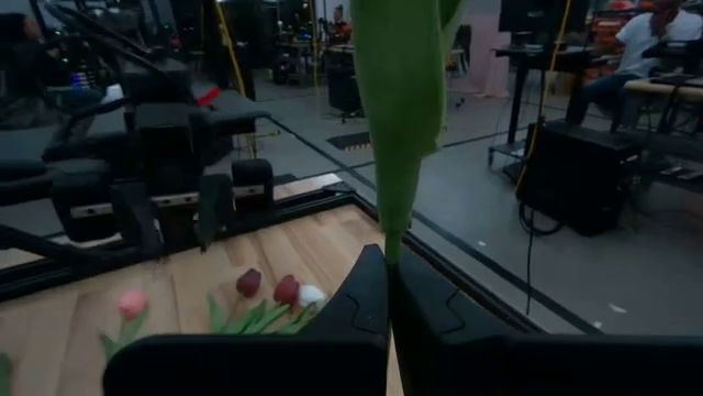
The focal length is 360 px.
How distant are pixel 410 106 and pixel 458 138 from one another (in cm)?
381.6

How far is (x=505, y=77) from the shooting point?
195.20 inches

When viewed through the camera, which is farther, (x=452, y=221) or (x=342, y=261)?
(x=452, y=221)

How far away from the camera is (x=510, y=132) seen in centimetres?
312.8

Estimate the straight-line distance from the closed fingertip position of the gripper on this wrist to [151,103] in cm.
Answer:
31.7

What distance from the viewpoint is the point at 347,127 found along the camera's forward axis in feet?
13.696

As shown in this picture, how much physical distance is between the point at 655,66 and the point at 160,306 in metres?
2.929

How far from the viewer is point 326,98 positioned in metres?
5.332

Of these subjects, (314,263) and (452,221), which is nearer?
(314,263)

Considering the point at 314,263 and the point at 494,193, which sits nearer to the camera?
the point at 314,263

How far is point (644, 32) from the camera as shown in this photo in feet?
7.960

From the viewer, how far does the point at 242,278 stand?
53.9cm

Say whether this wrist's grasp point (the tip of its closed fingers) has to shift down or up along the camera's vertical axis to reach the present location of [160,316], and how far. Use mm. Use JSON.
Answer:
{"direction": "down", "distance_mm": 148}

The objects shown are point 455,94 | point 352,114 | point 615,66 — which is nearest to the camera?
point 615,66

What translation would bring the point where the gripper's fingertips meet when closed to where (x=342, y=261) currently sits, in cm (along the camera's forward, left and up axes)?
(50.4, 3.2, -8.7)

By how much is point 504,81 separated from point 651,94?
317.7cm

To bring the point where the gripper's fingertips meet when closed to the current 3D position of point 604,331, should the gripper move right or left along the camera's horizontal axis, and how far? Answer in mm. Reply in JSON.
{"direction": "right", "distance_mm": 1018}

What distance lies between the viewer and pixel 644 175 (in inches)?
80.20

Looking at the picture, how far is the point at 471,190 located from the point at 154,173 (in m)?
2.533

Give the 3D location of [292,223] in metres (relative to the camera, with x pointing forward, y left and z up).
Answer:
(0.730, 0.126, -0.049)

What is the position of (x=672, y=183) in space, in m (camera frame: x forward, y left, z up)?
(2.091, -1.888, 0.099)

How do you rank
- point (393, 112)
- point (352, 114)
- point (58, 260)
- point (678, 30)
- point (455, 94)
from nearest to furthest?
point (393, 112)
point (58, 260)
point (678, 30)
point (352, 114)
point (455, 94)

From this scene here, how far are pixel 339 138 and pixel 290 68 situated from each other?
249.9cm

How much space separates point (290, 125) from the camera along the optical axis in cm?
429.3

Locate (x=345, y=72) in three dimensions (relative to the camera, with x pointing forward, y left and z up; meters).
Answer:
(4.666, 0.119, 1.672)

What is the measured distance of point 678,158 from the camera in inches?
83.66

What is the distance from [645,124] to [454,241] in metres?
1.395
